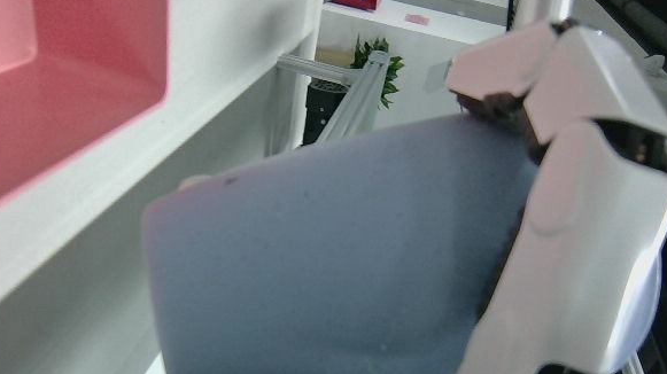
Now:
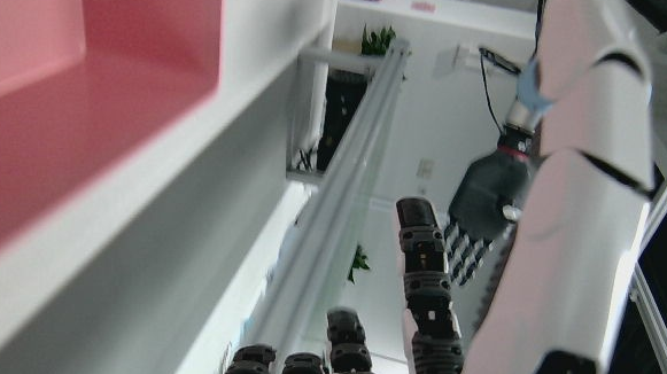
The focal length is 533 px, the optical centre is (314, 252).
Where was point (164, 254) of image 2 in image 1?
[126, 257]
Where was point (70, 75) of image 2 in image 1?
[16, 77]
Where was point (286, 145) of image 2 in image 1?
[264, 152]
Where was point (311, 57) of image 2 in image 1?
[291, 67]
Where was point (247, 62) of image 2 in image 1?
[219, 69]
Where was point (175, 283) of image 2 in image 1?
[138, 287]
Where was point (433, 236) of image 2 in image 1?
moved
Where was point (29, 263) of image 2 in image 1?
out of view
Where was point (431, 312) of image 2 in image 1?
moved
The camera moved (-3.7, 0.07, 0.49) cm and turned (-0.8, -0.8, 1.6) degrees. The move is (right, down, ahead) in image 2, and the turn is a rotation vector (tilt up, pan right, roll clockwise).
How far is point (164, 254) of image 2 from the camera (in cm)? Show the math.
Same point in image 1: (126, 257)
Lens distortion: small
With the camera's turn undone = (126, 257) rotated by (0.8, 0.8, -1.6) degrees = (134, 255)
Disparity in x = 134 - 164 = -30 px
Pixels from centre = 134 - 314 = -180 px
Depth = (focal length × move right - pixels from centre × move ahead) / disparity = (533 × (-3.7) - (-180) × 0.49) / (-30) = (-1972.1 - (-88.2)) / (-30) = -1883.9 / (-30) = 62.8 cm
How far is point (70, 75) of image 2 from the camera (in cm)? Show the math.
Same point in image 1: (16, 77)
Lens distortion: small
With the camera's turn undone = (16, 77) rotated by (0.8, 0.8, -1.6) degrees = (20, 78)
Disparity in x = 20 - 70 = -50 px
Pixels from centre = 20 - 314 = -294 px
Depth = (focal length × move right - pixels from centre × move ahead) / disparity = (533 × (-3.7) - (-294) × 0.49) / (-50) = (-1972.1 - (-144.06)) / (-50) = -1828.04 / (-50) = 36.6 cm
